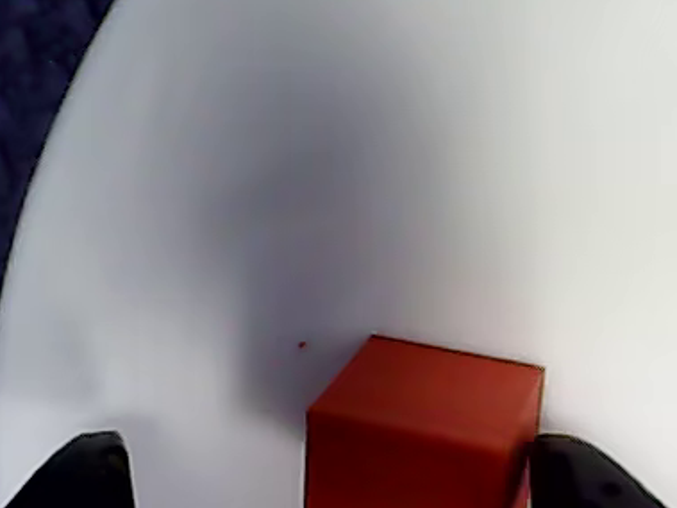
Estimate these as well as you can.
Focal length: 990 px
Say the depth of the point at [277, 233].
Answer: 0.128 meters
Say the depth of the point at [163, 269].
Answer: 0.132 meters
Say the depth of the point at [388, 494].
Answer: 0.110 meters
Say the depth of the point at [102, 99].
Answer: 0.124 meters
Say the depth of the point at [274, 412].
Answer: 0.138 meters
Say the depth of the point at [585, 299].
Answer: 0.118 meters
